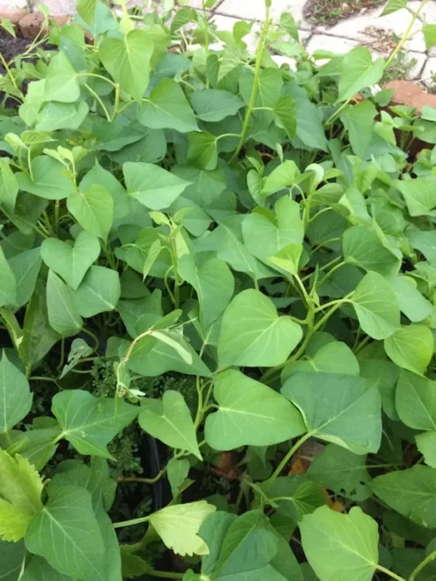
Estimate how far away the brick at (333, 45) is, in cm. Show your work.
Edge pixels: (308, 41), (359, 44)
True size ≈ 20.5 cm
Apparent size = √((359 - 308)² + (44 - 41)²) = 51 px
Focal length ≈ 510 px
Distance from the camera = focal length · true size / apparent size = 510 · 20.5 / 51 = 205.0 cm
